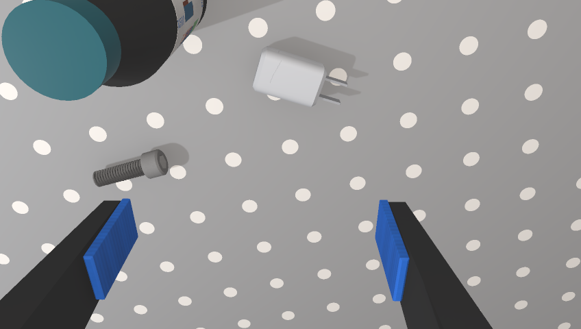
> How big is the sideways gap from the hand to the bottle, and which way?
4.8 cm to the left
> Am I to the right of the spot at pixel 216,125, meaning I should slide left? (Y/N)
Y
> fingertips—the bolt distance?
around 19.5 cm
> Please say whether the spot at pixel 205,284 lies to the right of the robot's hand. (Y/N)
N
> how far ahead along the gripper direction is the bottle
around 3.0 cm
